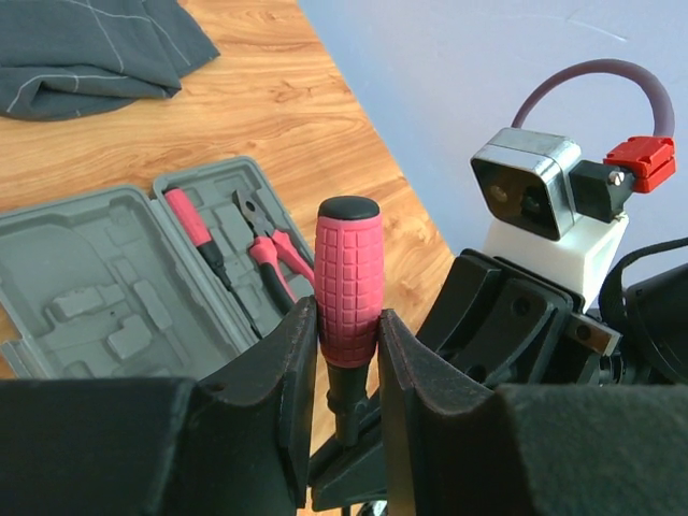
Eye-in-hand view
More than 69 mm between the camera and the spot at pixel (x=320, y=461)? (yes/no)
Yes

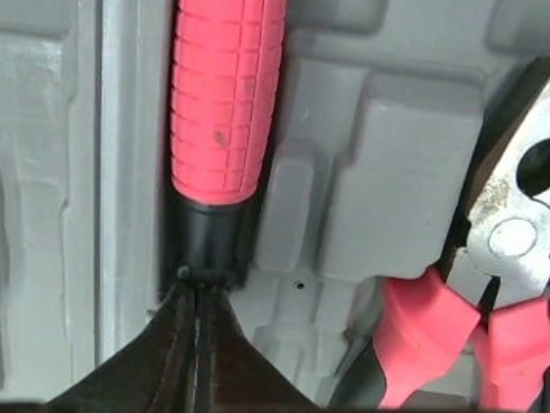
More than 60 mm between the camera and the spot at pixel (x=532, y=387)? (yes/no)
Yes

